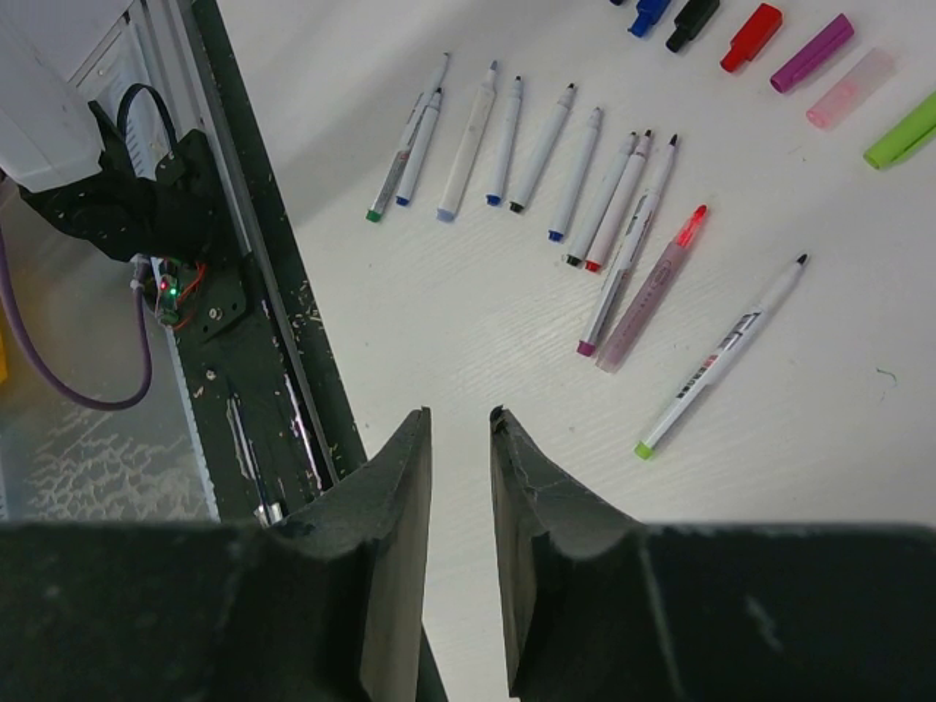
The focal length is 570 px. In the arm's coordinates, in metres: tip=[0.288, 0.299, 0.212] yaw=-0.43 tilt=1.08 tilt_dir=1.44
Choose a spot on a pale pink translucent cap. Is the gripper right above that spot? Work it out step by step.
Pale pink translucent cap: pixel (872, 72)
Spot straight below the gripper: (628, 416)
Error right in the picture ~ 0.125 m
Error up in the picture ~ 0.169 m
Picture right, in the arm's axes = (cos(yaw), sin(yaw)) = (cos(-0.43), sin(-0.43)) = (0.909, -0.417)
Picture up, in the arm's axes = (-sin(yaw), cos(yaw)) = (0.417, 0.909)
Move = error right * picture right + error up * picture up = 0.125 * (0.909, -0.417) + 0.169 * (0.417, 0.909) = (0.184, 0.101) m
Target = tip + move = (0.288, 0.299) + (0.184, 0.101) = (0.472, 0.400) m
Distance to move = sqrt(0.184**2 + 0.101**2) = 0.210 m
Lined up (within 0.02 m)? 0.210 >= 0.02, so no
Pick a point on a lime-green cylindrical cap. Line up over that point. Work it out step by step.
Lime-green cylindrical cap: pixel (898, 145)
Spot straight below the gripper: (628, 416)
Error right in the picture ~ 0.132 m
Error up in the picture ~ 0.127 m
Picture right, in the arm's axes = (cos(yaw), sin(yaw)) = (cos(-0.43), sin(-0.43)) = (0.909, -0.417)
Picture up, in the arm's axes = (-sin(yaw), cos(yaw)) = (0.417, 0.909)
Move = error right * picture right + error up * picture up = 0.132 * (0.909, -0.417) + 0.127 * (0.417, 0.909) = (0.173, 0.060) m
Target = tip + move = (0.288, 0.299) + (0.173, 0.060) = (0.461, 0.359) m
Distance to move = sqrt(0.173**2 + 0.060**2) = 0.183 m
Lined up already (within 0.02 m)? 0.183 >= 0.02, so no
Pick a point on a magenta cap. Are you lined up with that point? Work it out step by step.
Magenta cap: pixel (834, 37)
Spot straight below the gripper: (628, 416)
Error right in the picture ~ 0.110 m
Error up in the picture ~ 0.188 m
Picture right, in the arm's axes = (cos(yaw), sin(yaw)) = (cos(-0.43), sin(-0.43)) = (0.909, -0.417)
Picture up, in the arm's axes = (-sin(yaw), cos(yaw)) = (0.417, 0.909)
Move = error right * picture right + error up * picture up = 0.110 * (0.909, -0.417) + 0.188 * (0.417, 0.909) = (0.178, 0.125) m
Target = tip + move = (0.288, 0.299) + (0.178, 0.125) = (0.466, 0.424) m
Distance to move = sqrt(0.178**2 + 0.125**2) = 0.218 m
Lined up (within 0.02 m)? 0.218 >= 0.02, so no
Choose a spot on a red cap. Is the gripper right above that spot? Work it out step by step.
Red cap: pixel (758, 29)
Spot straight below the gripper: (628, 416)
Error right in the picture ~ 0.077 m
Error up in the picture ~ 0.202 m
Picture right, in the arm's axes = (cos(yaw), sin(yaw)) = (cos(-0.43), sin(-0.43)) = (0.909, -0.417)
Picture up, in the arm's axes = (-sin(yaw), cos(yaw)) = (0.417, 0.909)
Move = error right * picture right + error up * picture up = 0.077 * (0.909, -0.417) + 0.202 * (0.417, 0.909) = (0.154, 0.152) m
Target = tip + move = (0.288, 0.299) + (0.154, 0.152) = (0.442, 0.451) m
Distance to move = sqrt(0.154**2 + 0.152**2) = 0.216 m
Lined up (within 0.02 m)? 0.216 >= 0.02, so no
